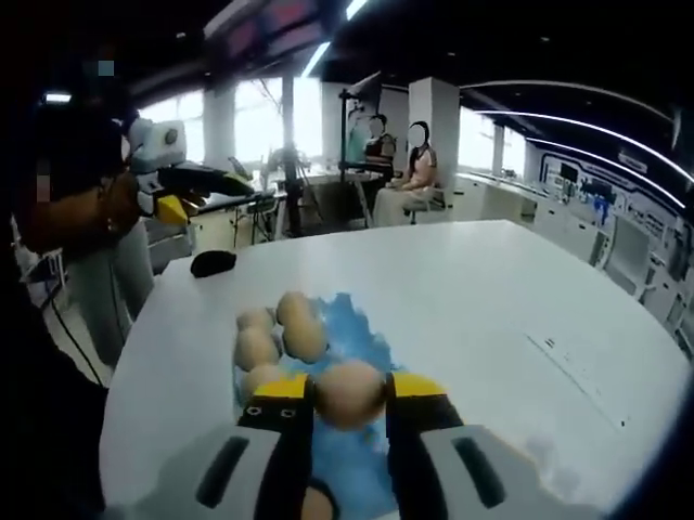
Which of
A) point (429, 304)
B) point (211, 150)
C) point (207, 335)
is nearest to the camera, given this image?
point (207, 335)

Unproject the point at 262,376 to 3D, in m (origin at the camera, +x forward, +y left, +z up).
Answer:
(0.151, 0.067, -0.084)

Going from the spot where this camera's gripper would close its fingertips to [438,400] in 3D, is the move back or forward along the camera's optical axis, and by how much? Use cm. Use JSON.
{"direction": "back", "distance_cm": 5.4}

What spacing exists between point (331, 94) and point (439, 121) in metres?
2.143

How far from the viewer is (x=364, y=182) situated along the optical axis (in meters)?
2.128

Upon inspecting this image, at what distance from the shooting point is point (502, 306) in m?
0.311

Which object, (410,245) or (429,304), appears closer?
(429,304)

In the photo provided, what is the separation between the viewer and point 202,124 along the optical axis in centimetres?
292.7

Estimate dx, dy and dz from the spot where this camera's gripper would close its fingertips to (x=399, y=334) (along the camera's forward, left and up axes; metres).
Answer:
(0.143, -0.050, -0.028)

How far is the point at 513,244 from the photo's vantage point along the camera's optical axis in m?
0.556

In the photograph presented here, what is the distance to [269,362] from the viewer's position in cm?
17.9

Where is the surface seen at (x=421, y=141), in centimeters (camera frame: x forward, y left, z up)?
(186.5, -67.6, 119.8)

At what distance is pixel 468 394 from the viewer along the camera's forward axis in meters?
0.184

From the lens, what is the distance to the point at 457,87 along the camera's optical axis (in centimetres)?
299.2

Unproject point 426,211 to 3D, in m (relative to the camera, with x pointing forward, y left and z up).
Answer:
(2.091, -0.742, 0.536)

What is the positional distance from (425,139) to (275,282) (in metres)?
2.065

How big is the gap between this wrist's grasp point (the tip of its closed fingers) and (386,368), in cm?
8.2

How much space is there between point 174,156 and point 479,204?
3135mm

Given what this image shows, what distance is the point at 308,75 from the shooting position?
3.158 m

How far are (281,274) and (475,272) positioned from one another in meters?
0.372

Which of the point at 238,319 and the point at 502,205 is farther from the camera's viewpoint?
the point at 502,205

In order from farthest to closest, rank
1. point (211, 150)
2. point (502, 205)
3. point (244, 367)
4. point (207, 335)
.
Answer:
point (211, 150)
point (502, 205)
point (207, 335)
point (244, 367)

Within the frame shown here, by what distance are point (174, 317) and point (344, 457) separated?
1.028 feet

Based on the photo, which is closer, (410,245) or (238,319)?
(238,319)

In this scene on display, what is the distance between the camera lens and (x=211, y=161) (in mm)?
3337

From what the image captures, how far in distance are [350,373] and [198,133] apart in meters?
4.741

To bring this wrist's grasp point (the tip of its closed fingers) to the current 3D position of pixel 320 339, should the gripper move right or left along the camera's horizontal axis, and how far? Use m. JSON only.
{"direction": "left", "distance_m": 0.039}
